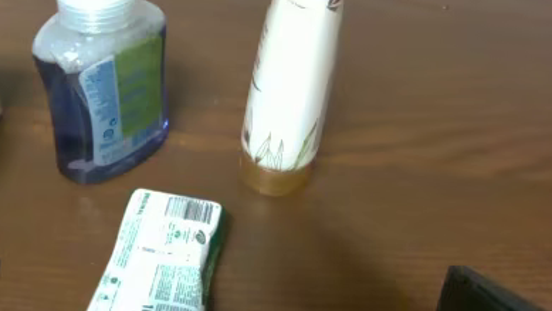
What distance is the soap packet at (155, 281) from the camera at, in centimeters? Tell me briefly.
Along the camera's viewing axis, the soap packet at (155, 281) is 21.4 cm out.
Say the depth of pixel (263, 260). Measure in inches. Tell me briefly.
From the viewpoint of this photo, pixel (263, 260) is 10.5 in away.
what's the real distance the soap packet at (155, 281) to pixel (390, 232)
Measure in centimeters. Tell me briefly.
A string stretched from the soap packet at (155, 281) to pixel (390, 232) would measure 15.1 cm.
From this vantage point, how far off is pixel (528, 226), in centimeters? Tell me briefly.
In this image, the depth of pixel (528, 226) is roughly 31.6 cm.
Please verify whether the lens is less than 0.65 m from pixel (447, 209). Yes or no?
Yes
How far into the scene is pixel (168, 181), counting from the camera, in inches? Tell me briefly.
From the lens, pixel (168, 181) is about 11.7 in away.
